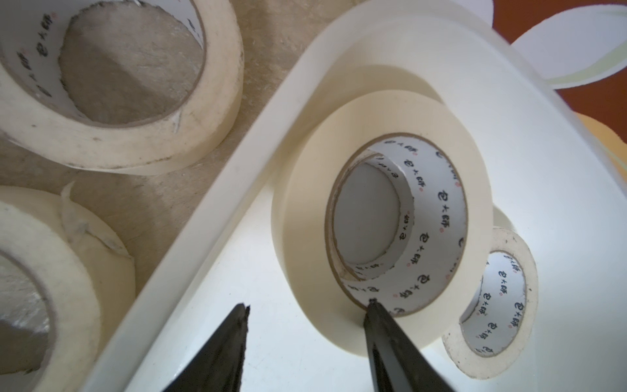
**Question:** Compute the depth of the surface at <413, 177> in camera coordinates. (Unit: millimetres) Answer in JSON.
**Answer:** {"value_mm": 135}

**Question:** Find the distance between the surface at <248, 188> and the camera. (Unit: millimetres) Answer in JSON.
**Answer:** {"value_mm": 66}

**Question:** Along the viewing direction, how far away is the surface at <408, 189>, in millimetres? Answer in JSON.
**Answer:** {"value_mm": 148}

